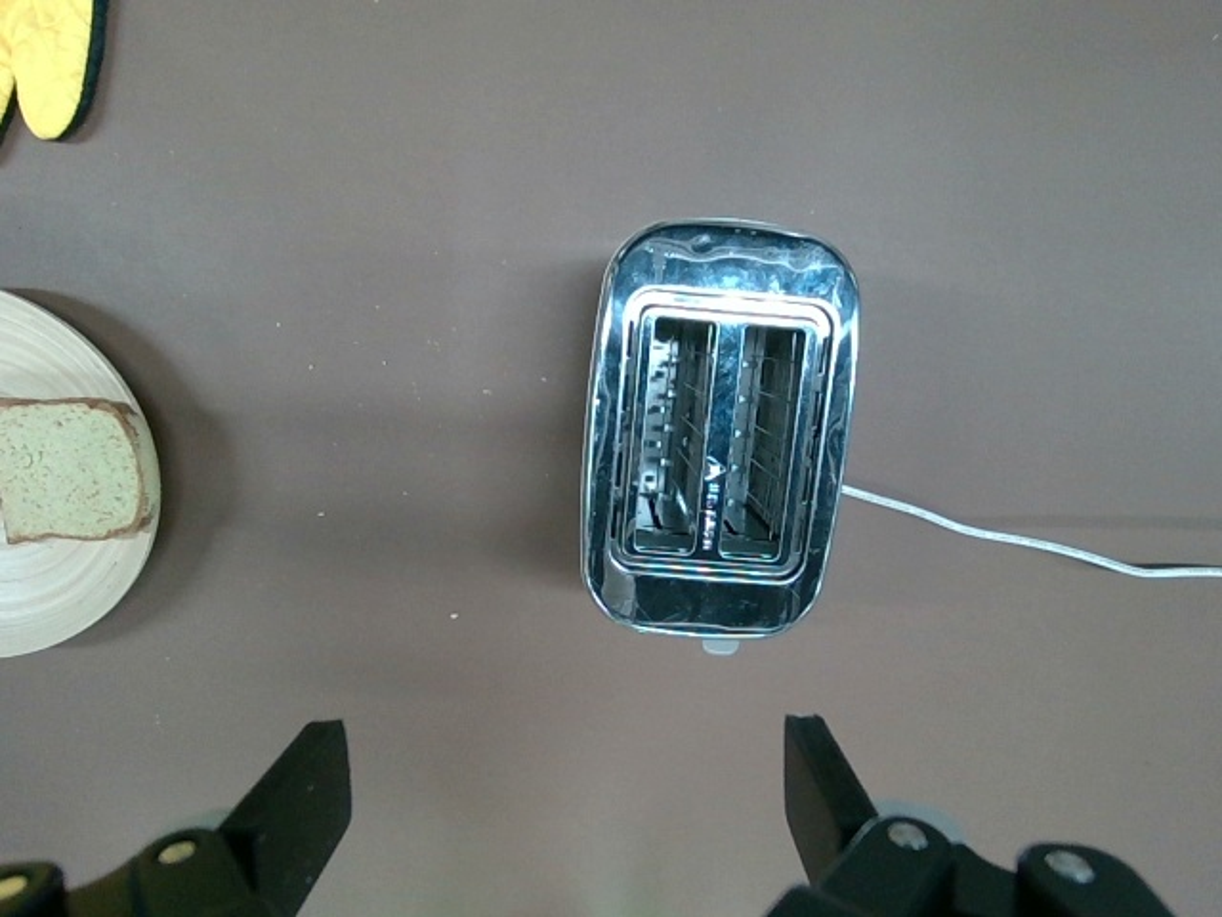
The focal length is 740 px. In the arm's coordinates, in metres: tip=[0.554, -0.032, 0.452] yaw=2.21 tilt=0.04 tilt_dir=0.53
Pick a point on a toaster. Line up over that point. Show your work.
Toaster: at (722, 453)
Spot straight below the gripper: (594, 489)
Error right in the picture ≈ 0.076 m
Error up in the picture ≈ 0.021 m
Picture right, in the arm's axes = (cos(yaw), sin(yaw)) = (cos(2.21), sin(2.21)) = (-0.597, 0.803)
Picture up, in the arm's axes = (-sin(yaw), cos(yaw)) = (-0.803, -0.597)
Move = error right × picture right + error up × picture up = 0.076 × (-0.597, 0.803) + 0.021 × (-0.803, -0.597) = (-0.062, 0.048) m
Goal = tip + move = (0.554, -0.032) + (-0.062, 0.048) = (0.492, 0.016) m
Distance to move = √((-0.062)² + 0.048²) = 0.078 m
Lined up before the move (within 0.02 m)? 0.078 ≥ 0.02, so no
